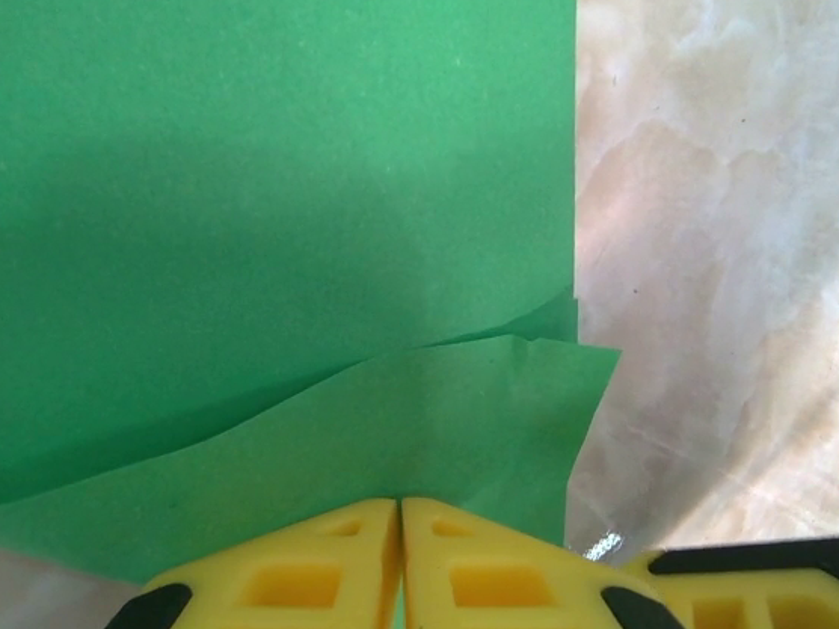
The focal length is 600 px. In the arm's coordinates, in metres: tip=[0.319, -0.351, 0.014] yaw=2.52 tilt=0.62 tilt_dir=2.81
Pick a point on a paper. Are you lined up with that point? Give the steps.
Paper: pixel (219, 169)
Going straight down, the gripper lands at: (395, 525)
Offset right in the image: about -0.024 m
Offset up in the image: about 0.056 m
Image right, in the arm's axes = (cos(yaw), sin(yaw)) = (cos(2.52), sin(2.52)) = (-0.813, 0.582)
Image up, in the arm's axes = (-sin(yaw), cos(yaw)) = (-0.582, -0.813)
Move = offset right * image right + offset up * image up = -0.024 * (-0.813, 0.582) + 0.056 * (-0.582, -0.813) = (-0.013, -0.059) m
New position = tip + move = (0.319, -0.351) + (-0.013, -0.059) = (0.306, -0.410) m
Distance to move = sqrt((-0.013)^2 + (-0.059)^2) = 0.060 m
Lined up (within 0.02 m)? 0.060 >= 0.02, so no
